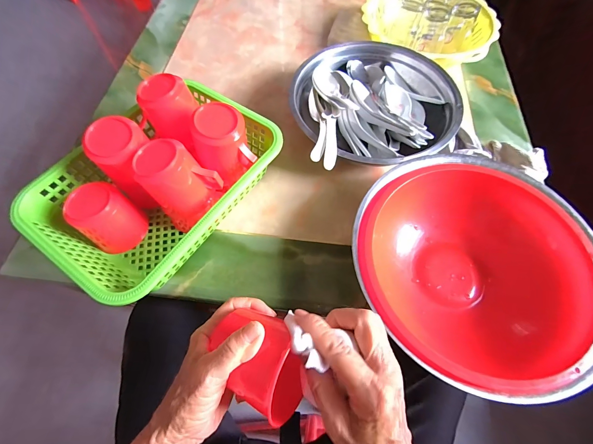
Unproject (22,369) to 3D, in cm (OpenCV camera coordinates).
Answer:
(-69.9, 37.6, 72.3)

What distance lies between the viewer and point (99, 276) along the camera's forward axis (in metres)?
0.318

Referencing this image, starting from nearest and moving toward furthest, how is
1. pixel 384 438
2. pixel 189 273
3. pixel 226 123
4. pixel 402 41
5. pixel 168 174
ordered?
pixel 384 438, pixel 168 174, pixel 226 123, pixel 189 273, pixel 402 41

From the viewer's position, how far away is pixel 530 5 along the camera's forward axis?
1043 millimetres

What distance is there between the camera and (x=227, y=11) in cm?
66.0

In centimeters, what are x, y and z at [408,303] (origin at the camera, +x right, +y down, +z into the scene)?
(14.2, 10.4, 36.0)

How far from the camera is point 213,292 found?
373mm

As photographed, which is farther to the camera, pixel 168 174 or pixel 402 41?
pixel 402 41

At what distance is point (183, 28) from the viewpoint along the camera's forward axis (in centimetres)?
63.5

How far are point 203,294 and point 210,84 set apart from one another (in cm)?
40.8

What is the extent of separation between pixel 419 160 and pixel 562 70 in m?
0.963

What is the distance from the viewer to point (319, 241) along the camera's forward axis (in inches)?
16.06

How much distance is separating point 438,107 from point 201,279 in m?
0.451

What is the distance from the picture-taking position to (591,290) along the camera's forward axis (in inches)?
11.89

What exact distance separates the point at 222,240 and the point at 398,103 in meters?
0.357

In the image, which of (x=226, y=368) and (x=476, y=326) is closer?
(x=226, y=368)

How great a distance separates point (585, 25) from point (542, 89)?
210mm

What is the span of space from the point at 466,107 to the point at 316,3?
429mm

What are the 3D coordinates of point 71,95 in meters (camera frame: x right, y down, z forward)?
(-1.013, -0.572, 1.275)

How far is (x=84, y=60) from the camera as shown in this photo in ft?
4.377

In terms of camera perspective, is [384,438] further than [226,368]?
No

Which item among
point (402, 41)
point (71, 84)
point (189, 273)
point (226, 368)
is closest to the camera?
point (226, 368)

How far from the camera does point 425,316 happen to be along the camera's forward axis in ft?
1.147
